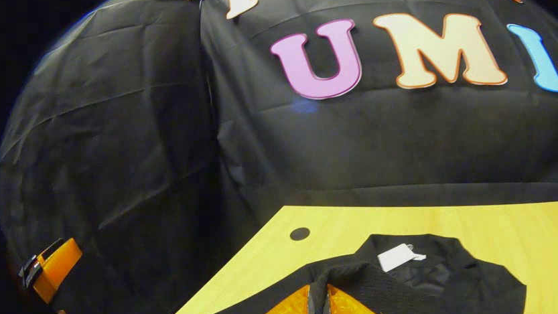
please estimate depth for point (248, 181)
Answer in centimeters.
I'd estimate 96.2 cm.
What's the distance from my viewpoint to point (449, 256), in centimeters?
25.6 cm.
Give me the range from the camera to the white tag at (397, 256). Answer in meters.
It's roughly 0.326 m from the lens.
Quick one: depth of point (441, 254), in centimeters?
I'd say 27.7 cm.
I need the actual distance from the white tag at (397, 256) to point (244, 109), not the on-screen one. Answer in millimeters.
Looks like 772 mm.
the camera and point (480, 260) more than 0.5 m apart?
no
